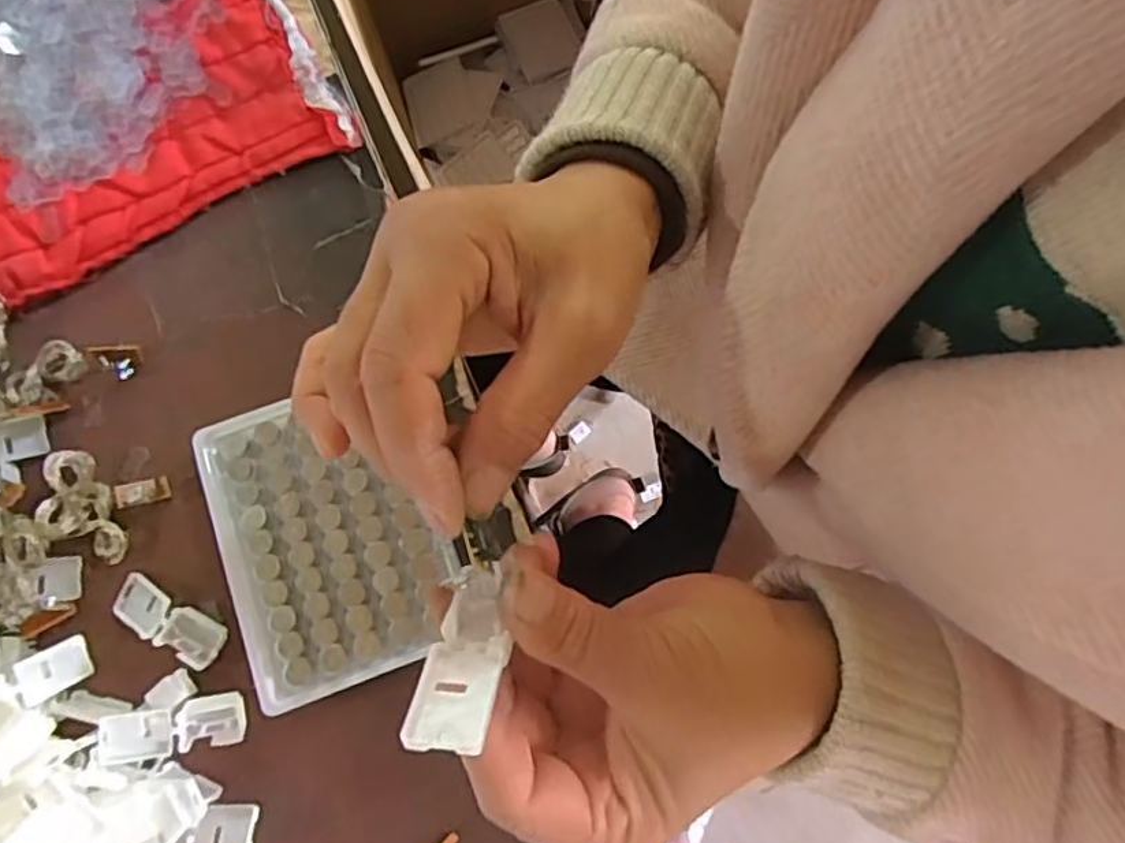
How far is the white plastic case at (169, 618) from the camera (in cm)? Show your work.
Endpoints: (118, 593), (219, 655)
Physical size ≈ 5.4 cm
Size in the image = √((219 − 118)² + (655 − 593)²) = 119 px
Focal length ≈ 770 px
Distance from the camera = focal length × physical size ÷ size in the image = 770 × 5.4 ÷ 119 = 34.9 cm
